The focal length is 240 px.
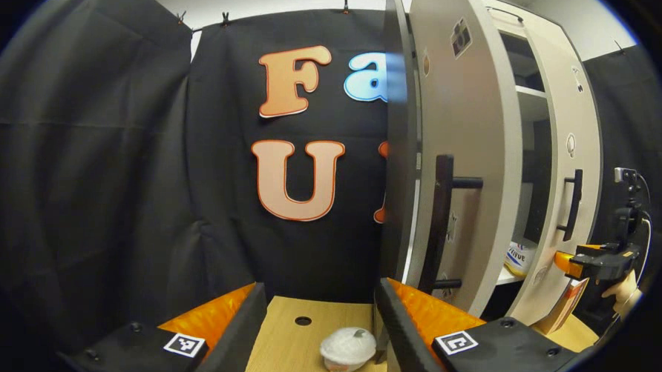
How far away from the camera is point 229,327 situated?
0.288ft

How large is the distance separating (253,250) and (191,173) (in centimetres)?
46.1

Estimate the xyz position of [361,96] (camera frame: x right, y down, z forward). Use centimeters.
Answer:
(11.9, -38.8, 84.8)

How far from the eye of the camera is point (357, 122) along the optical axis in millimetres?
852

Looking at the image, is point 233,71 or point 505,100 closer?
point 505,100

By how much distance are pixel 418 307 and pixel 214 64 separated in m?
1.203

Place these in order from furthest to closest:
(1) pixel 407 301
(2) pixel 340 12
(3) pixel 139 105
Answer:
(2) pixel 340 12 > (3) pixel 139 105 > (1) pixel 407 301

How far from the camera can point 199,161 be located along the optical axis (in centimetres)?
88.6

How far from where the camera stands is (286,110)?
2.884 ft

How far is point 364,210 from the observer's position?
0.887 meters

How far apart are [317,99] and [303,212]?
502 millimetres

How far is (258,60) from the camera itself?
873 millimetres

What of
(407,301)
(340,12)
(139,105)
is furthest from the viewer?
(340,12)

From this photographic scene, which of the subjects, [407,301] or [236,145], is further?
[236,145]

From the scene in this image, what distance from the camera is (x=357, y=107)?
33.32 inches

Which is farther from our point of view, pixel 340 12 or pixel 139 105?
pixel 340 12

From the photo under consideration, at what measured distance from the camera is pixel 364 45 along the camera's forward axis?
854mm

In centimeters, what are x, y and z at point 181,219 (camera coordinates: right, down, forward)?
(-61.2, 16.5, 83.0)

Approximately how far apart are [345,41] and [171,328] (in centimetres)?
112.0

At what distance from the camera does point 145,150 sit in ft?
2.225

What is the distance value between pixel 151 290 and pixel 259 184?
686mm

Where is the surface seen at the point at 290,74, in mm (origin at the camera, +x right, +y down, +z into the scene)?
(-163, -521, 867)

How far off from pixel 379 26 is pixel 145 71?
3.443 feet
